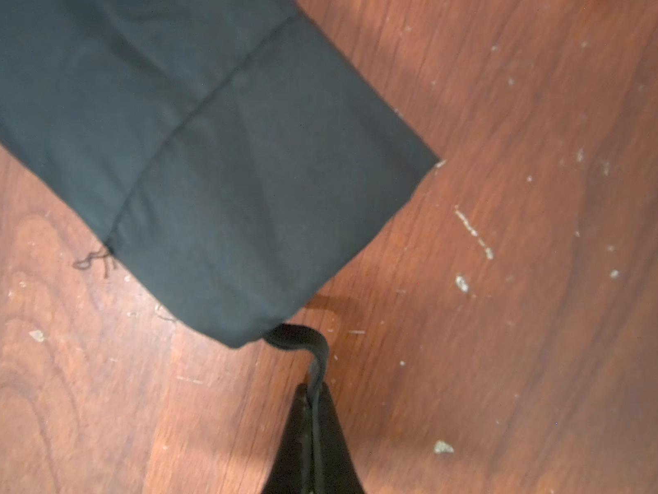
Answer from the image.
[request] Can you measure the spot at pixel (458, 205) to the black fabric sleeve at (188, 150)?
a. 8.0 centimeters
b. 3.9 centimeters
[reply] a.
[request] Estimate the camera's range to the spot at pixel (582, 64).
a. 8.1 centimeters
b. 18.3 centimeters
c. 12.2 centimeters
[reply] a.
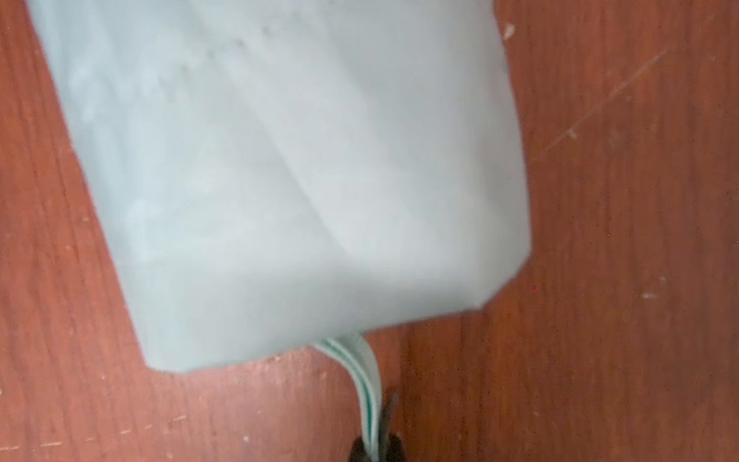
[request] Can you measure the mint sleeve at (270, 122) to the spot at pixel (724, 174)?
a. 4.3 centimeters
b. 1.0 centimeters
c. 2.1 centimeters
d. 9.0 centimeters
[reply] d.
[request] Estimate the camera's range to the mint sleeve at (270, 122).
a. 6.5 centimeters
b. 2.0 centimeters
c. 3.6 centimeters
d. 11.9 centimeters
[reply] a.
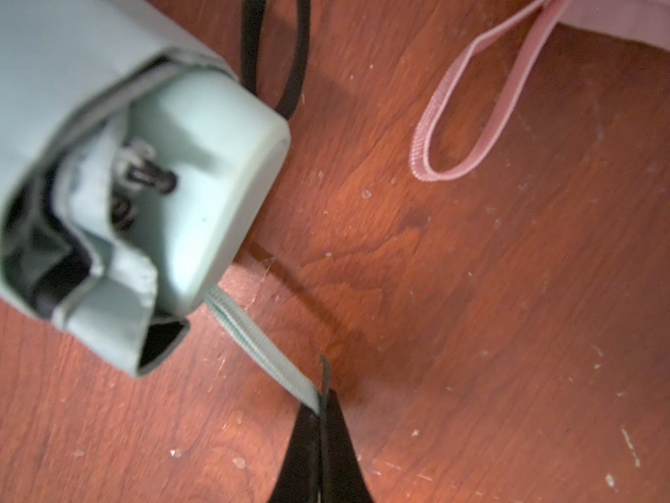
[request] Can you measure the spot at pixel (148, 465) to the spot at pixel (143, 423)?
[reply] 1.8 centimeters
[request] Estimate the camera's range to the spot at pixel (349, 293).
a. 5.9 centimeters
b. 3.6 centimeters
c. 2.1 centimeters
d. 9.8 centimeters
[reply] d.
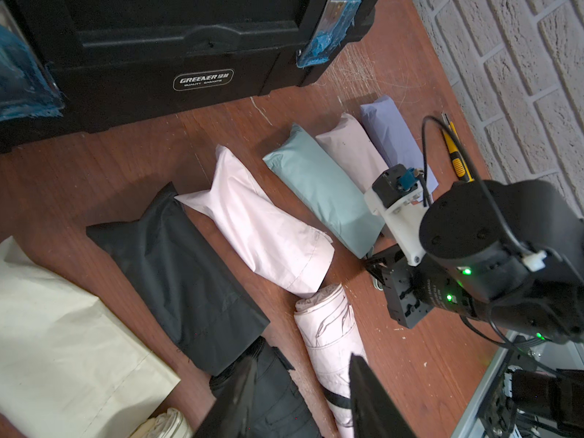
[request] Can you measure the black umbrella at (274, 395) to the spot at pixel (408, 201)?
a. 6.6 centimeters
b. 12.0 centimeters
c. 22.0 centimeters
[reply] c.
[request] Estimate the camera's range to the black umbrella at (274, 395).
a. 36.6 centimeters
b. 60.0 centimeters
c. 22.4 centimeters
d. 13.7 centimeters
[reply] c.
